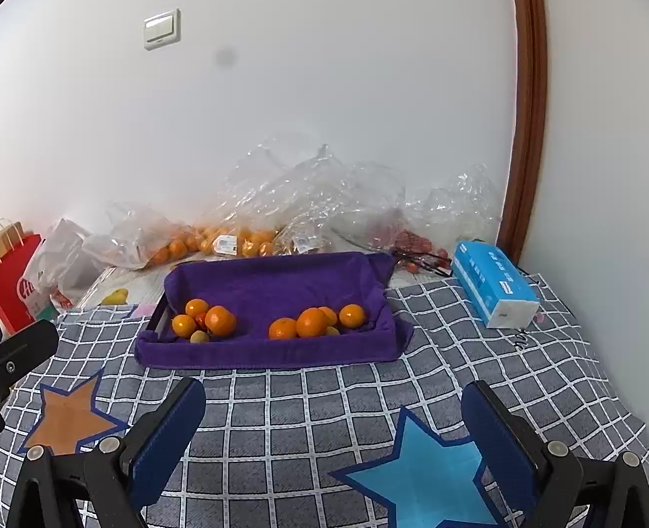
Operator: I'd like the distance from the camera to the purple towel at (x=277, y=278). A rough figure will do.
Robot: Around 20 inches.
Operator: Say whether the blue tissue box at (x=494, y=288) sits closer to the lens than the blue star at (x=423, y=487) does. (yes/no)
Robot: no
Operator: More than 5.9 inches between the camera and the small yellow-green fruit at (x=199, y=338)? (yes/no)
Robot: yes
Operator: Which is closest to the camera between the surface at (x=227, y=216) and the surface at (x=485, y=440)?
Robot: That would be the surface at (x=485, y=440).
Operator: Camera distance of the surface at (x=303, y=279)? A rough figure will do.
Robot: 20 inches from the camera.
Operator: Measure how far the purple towel at (x=277, y=278) and the blue star at (x=423, y=487) are from each other. A rough figure will do.
Robot: Around 15 inches.
Operator: Give me the depth of the surface at (x=465, y=83). A rough figure will do.
Robot: The camera is 21 inches from the surface at (x=465, y=83).
